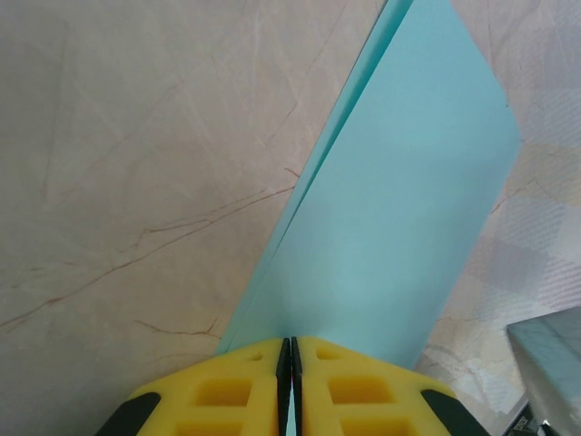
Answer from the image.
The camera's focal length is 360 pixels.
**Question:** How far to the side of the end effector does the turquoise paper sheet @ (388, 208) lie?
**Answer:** right 3.0 centimetres

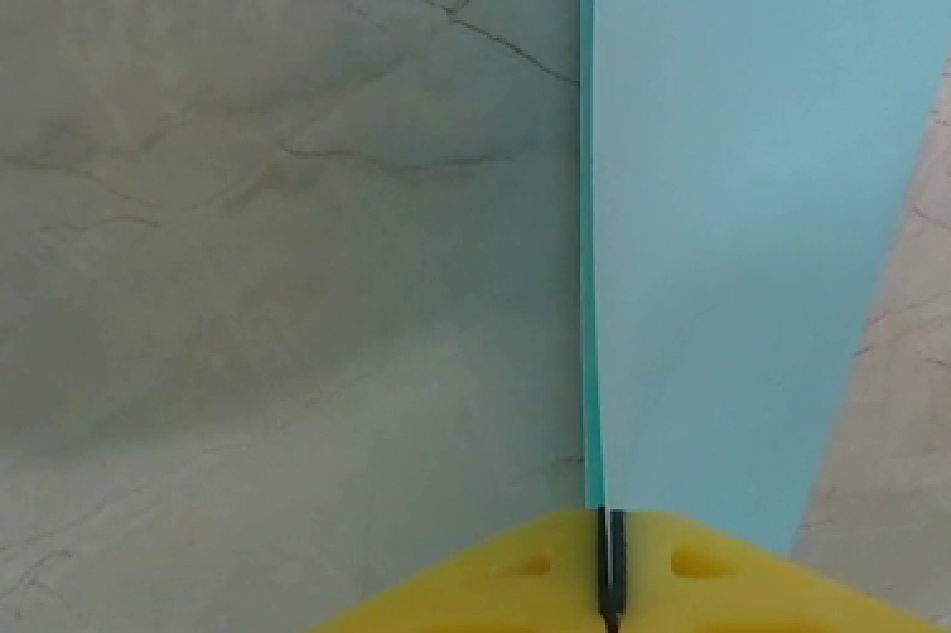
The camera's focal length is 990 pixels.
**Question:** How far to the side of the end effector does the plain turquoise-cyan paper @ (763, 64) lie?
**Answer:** right 1.9 centimetres

